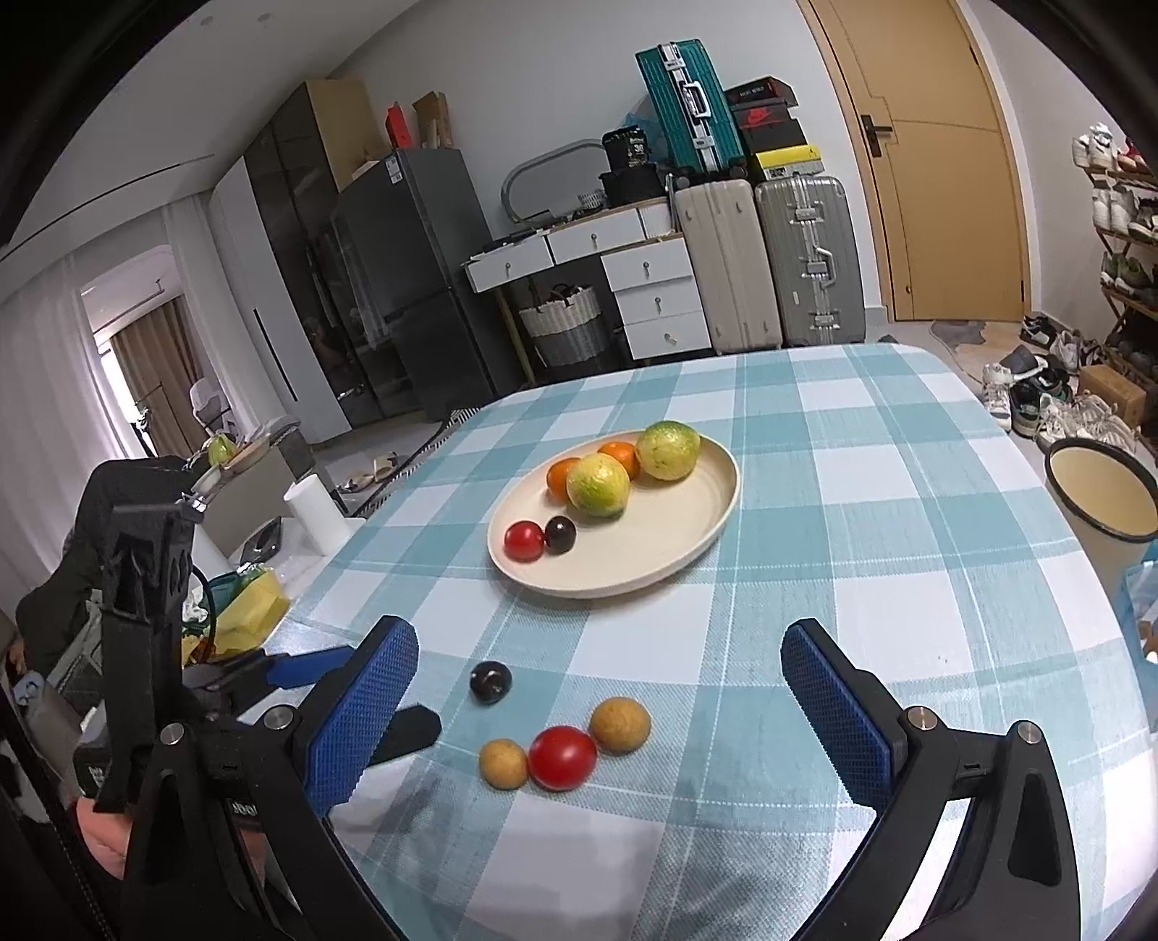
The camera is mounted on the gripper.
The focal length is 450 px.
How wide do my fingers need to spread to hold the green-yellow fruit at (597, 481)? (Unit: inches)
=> 2 inches.
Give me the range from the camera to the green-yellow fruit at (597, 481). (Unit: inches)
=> 13 inches.
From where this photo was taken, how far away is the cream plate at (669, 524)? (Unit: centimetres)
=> 33 centimetres.
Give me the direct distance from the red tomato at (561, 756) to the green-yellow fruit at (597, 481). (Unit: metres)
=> 0.20 metres.
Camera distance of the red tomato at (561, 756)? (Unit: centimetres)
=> 18 centimetres.
